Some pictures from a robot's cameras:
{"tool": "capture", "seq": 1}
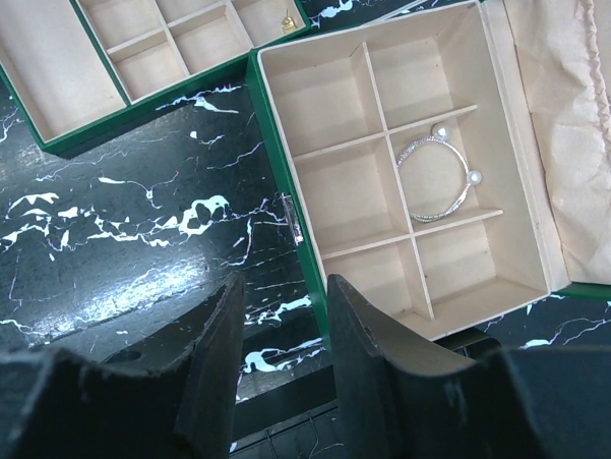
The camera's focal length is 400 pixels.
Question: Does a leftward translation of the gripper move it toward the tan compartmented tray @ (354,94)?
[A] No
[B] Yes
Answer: A

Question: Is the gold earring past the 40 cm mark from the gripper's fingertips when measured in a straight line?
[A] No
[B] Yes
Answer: A

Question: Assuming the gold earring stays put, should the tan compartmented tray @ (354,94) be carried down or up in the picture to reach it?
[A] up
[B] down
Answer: A

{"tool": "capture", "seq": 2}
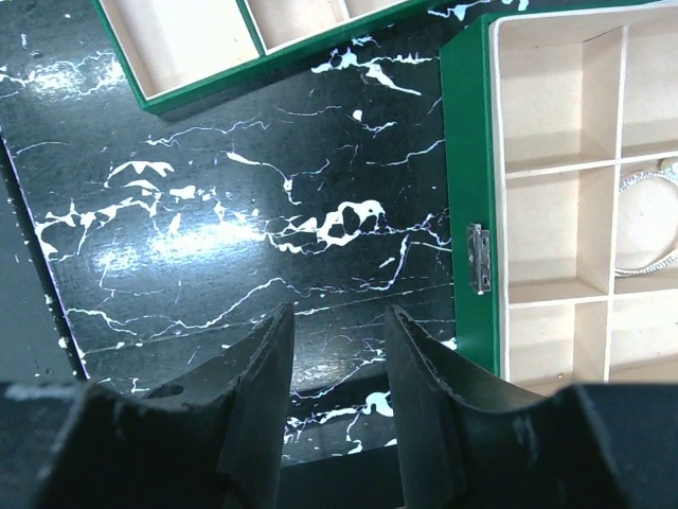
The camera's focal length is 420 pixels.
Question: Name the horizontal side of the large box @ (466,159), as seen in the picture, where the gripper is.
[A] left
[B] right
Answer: A

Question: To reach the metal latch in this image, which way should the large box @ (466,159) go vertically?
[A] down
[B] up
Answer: A

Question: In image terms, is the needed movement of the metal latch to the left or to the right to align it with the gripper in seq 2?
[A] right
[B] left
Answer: B

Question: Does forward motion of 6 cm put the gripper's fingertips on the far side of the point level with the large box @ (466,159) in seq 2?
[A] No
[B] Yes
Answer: A

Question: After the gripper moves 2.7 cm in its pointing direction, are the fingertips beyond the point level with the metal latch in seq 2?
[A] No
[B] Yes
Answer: A

